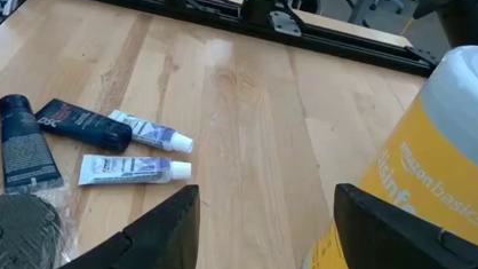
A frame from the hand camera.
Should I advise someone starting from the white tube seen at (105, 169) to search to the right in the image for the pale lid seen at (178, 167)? Yes
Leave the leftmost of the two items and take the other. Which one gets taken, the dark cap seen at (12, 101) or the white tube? The white tube
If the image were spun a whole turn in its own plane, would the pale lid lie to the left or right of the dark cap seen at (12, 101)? Right
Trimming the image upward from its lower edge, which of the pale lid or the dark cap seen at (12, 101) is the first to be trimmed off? The pale lid
